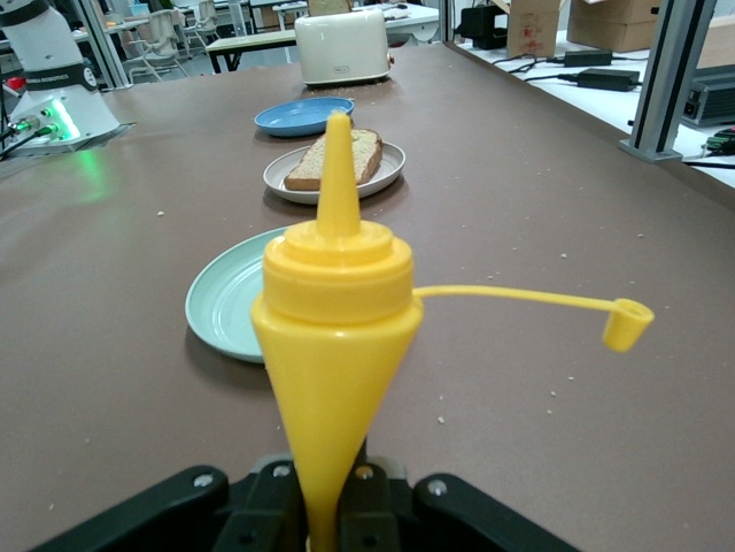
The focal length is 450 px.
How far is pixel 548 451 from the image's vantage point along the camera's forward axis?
0.26 m

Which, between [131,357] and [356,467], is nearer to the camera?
[356,467]

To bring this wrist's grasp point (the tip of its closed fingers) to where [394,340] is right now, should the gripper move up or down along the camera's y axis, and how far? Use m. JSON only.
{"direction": "up", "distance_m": 0.045}

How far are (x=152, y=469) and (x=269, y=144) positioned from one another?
652 mm

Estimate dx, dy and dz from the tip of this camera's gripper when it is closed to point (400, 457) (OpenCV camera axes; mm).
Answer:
(29, 48, 104)

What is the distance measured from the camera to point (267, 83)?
1314mm

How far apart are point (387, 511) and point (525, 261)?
14.17 inches

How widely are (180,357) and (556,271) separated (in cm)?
33.5

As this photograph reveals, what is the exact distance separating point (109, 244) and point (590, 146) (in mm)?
667

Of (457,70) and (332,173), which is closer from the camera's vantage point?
(332,173)

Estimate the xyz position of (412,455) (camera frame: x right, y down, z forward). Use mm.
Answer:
(26, 107, 268)

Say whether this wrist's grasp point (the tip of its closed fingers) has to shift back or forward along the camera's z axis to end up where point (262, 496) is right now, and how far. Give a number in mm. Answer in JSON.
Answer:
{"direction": "back", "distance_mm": 56}

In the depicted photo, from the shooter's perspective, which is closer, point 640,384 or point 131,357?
point 640,384

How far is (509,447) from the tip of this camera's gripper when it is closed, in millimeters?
144

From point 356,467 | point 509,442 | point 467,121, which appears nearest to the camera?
point 356,467

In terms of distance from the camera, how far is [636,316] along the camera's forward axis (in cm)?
26.5

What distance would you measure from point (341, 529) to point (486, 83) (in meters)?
1.10

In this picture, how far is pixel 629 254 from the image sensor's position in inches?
16.30

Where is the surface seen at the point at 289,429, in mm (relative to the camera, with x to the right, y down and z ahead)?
(-20, 38, 111)

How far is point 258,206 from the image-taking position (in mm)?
591

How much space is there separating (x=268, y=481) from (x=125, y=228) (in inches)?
22.17

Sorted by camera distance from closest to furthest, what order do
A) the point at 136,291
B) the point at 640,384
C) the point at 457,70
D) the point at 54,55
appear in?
the point at 640,384
the point at 136,291
the point at 54,55
the point at 457,70

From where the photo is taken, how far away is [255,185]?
654 mm

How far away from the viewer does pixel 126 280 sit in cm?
47.2

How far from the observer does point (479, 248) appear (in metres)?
0.45

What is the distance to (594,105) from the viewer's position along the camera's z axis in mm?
823

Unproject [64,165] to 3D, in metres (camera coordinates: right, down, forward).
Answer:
(-0.587, -0.216, 0.845)
